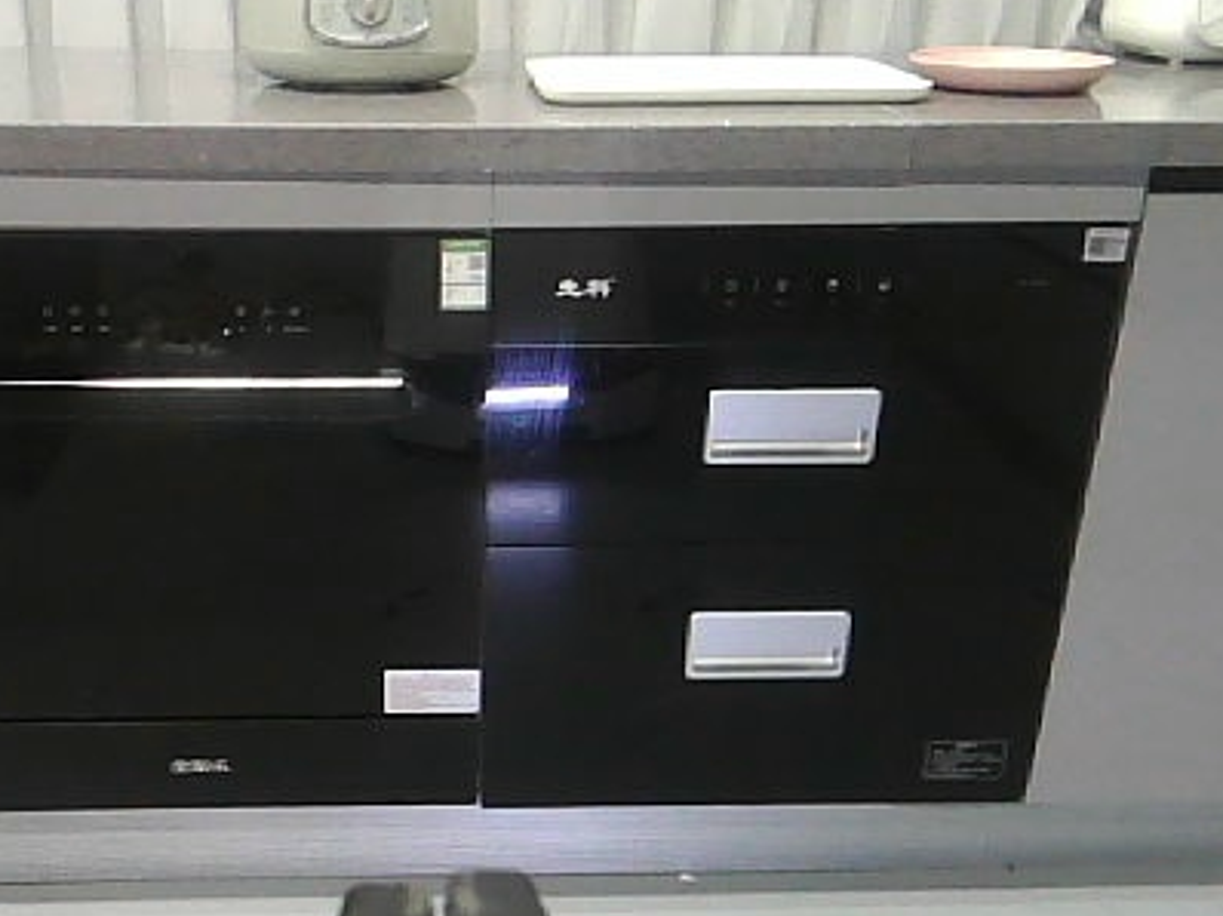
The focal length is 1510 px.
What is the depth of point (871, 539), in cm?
151.1
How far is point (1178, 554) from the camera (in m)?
1.526
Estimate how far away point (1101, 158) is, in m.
1.345
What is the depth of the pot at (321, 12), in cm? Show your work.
Physical span ≈ 23.5 cm
Edge pixels: (238, 12), (474, 12)
Span in pixels = 474 − 238 = 236 px
Distance = focal length × physical span ÷ span in pixels = 1510 × 23.5 ÷ 236 = 150.4 cm
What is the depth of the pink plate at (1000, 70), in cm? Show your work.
Physical span ≈ 16.9 cm
Edge pixels: (923, 70), (1104, 70)
Span in pixels = 1104 − 923 = 181 px
Distance = focal length × physical span ÷ span in pixels = 1510 × 16.9 ÷ 181 = 141.0 cm
